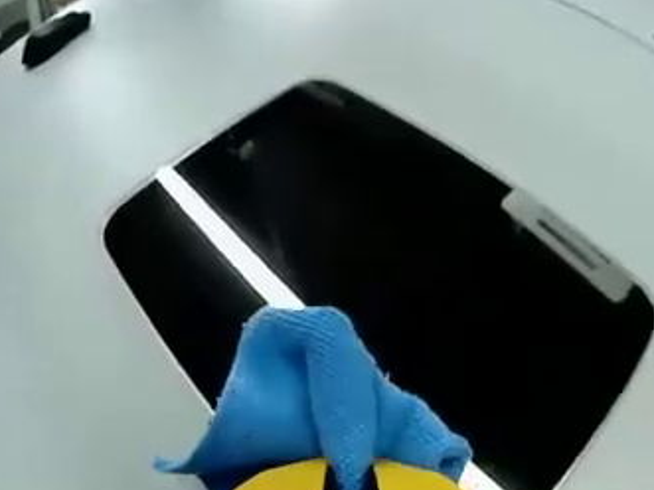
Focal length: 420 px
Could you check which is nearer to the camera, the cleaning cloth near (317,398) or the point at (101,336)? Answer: cleaning cloth near (317,398)
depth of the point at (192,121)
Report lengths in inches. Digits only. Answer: 9.6
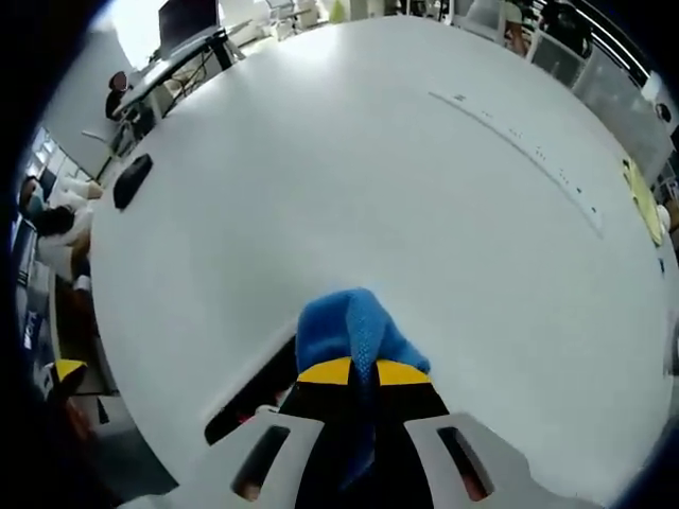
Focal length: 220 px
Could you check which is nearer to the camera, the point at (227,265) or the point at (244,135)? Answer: point at (227,265)
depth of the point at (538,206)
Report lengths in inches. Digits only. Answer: 6.5
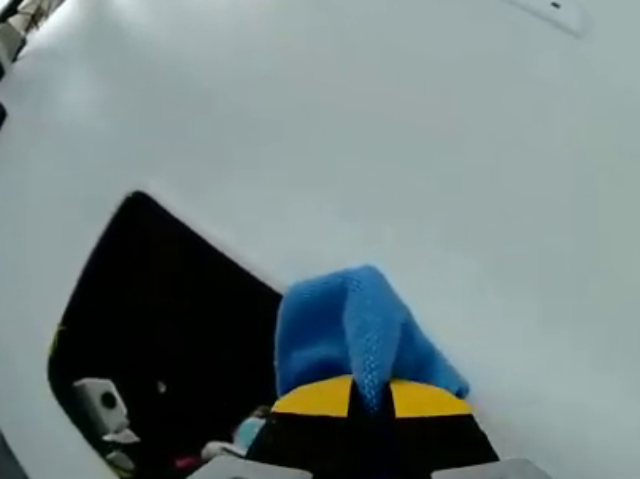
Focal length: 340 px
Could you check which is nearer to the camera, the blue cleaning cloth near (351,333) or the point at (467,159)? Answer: blue cleaning cloth near (351,333)
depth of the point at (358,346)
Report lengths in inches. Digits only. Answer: 4.4
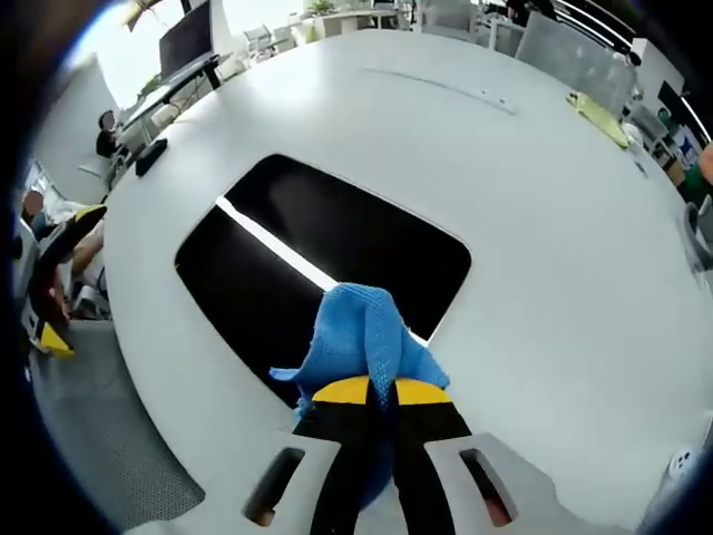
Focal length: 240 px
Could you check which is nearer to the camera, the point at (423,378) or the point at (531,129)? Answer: point at (423,378)
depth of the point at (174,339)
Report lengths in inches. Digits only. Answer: 5.8
